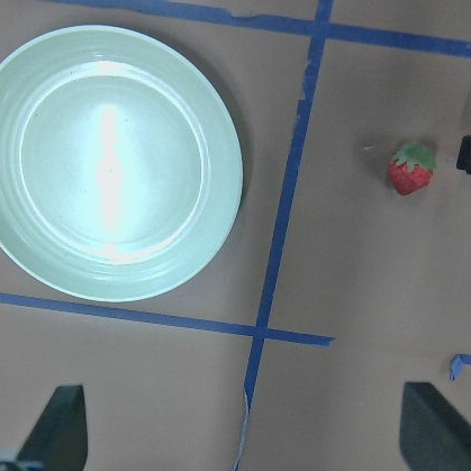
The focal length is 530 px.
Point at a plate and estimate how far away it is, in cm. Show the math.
Location: (103, 163)
Endpoints: (87, 26), (122, 301)
Size in pixels = sqrt((122 - 87)^2 + (301 - 26)^2) = 277 px
Actual size ≈ 19.5 cm
Depth = focal length * actual size / size in pixels = 530 * 19.5 / 277 = 37.3 cm
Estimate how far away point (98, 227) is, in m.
0.404
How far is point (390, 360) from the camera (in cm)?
44.8
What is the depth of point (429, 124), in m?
0.370
